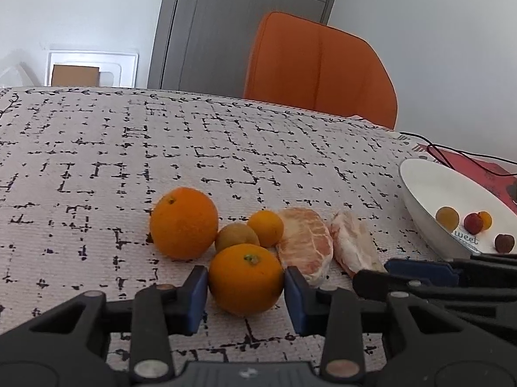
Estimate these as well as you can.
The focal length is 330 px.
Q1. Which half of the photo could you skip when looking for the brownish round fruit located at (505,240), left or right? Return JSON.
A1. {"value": "left"}

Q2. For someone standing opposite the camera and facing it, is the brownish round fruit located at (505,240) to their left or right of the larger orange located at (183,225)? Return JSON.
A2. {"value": "left"}

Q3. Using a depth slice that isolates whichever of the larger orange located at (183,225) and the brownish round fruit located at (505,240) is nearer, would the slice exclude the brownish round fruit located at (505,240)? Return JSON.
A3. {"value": "yes"}

